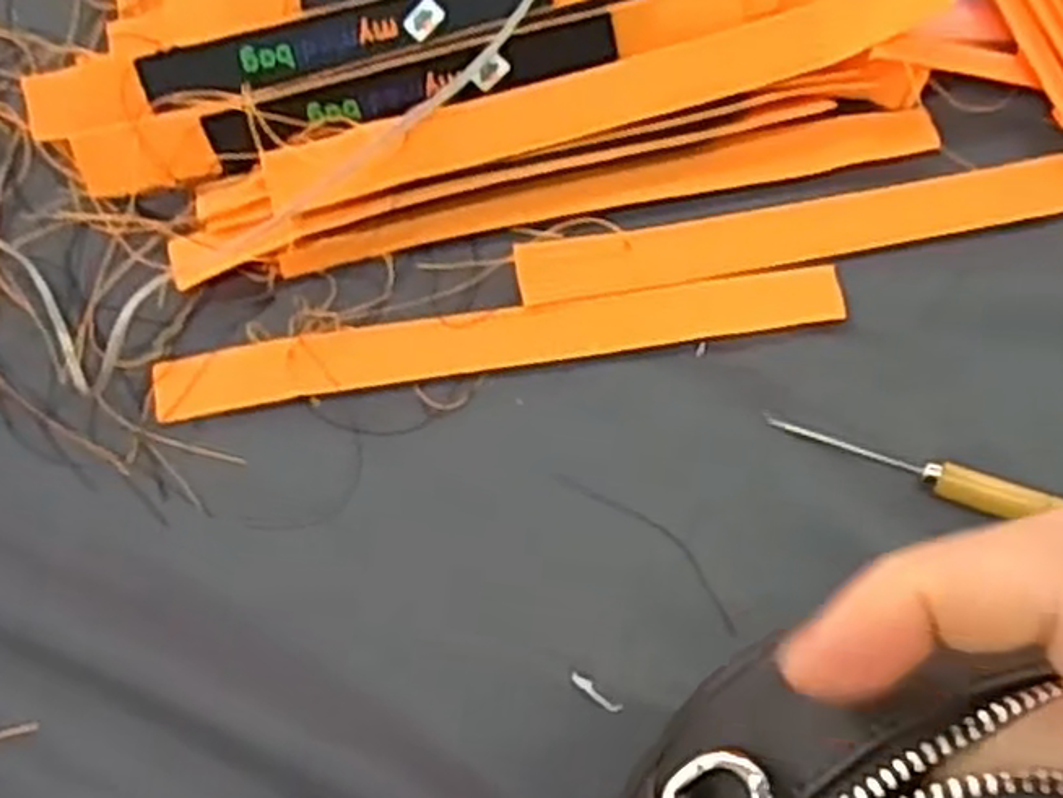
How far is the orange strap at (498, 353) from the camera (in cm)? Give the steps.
Edge pixels: (149, 392), (842, 287)
Real size ≈ 22.8 cm
Size in pixels = √((842 − 149)² + (392 − 287)²) = 701 px
Focal length ≈ 1090 px
Depth = focal length × real size ÷ size in pixels = 1090 × 22.8 ÷ 701 = 35.5 cm
